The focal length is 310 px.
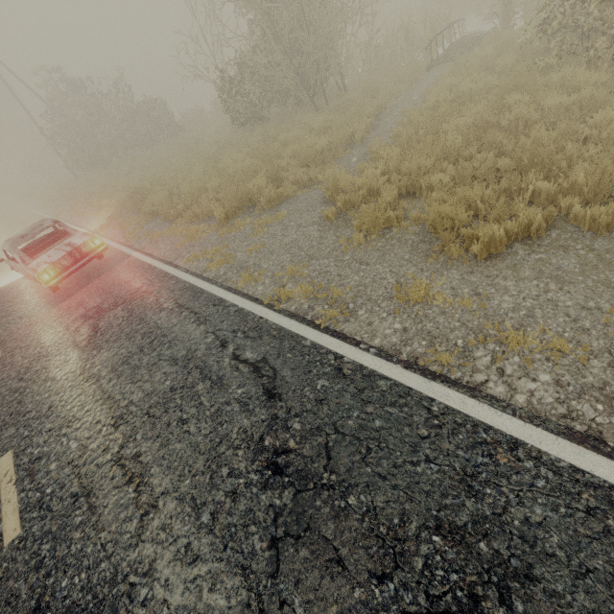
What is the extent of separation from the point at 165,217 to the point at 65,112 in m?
24.3

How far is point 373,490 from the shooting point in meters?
2.43

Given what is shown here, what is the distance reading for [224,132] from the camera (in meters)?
18.2

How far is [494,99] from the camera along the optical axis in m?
7.48

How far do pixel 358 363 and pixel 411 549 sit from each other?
1.68m

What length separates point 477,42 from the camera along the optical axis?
1369 centimetres

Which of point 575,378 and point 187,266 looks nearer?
point 575,378

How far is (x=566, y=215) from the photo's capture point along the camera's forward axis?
13.9 ft

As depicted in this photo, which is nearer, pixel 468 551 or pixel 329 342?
pixel 468 551

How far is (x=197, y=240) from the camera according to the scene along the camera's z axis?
8.08 metres

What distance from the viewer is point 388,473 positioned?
2486mm

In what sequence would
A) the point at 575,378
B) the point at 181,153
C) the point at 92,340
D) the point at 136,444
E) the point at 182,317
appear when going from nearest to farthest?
the point at 575,378 → the point at 136,444 → the point at 182,317 → the point at 92,340 → the point at 181,153

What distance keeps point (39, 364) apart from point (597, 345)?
8127 millimetres

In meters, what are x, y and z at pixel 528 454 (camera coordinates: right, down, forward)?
(1.66, 1.10, 2.30)

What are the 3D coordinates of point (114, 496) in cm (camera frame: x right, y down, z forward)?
(-196, 193, 312)

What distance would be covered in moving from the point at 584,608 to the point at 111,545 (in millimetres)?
3496

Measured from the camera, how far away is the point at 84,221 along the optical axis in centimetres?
1492

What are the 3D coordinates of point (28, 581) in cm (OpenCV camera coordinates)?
(-252, 249, 278)

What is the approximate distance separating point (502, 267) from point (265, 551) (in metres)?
4.00

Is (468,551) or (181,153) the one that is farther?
(181,153)

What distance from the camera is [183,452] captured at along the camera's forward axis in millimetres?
3240

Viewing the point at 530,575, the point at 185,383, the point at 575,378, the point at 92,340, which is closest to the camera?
the point at 530,575

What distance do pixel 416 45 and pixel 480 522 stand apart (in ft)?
64.4
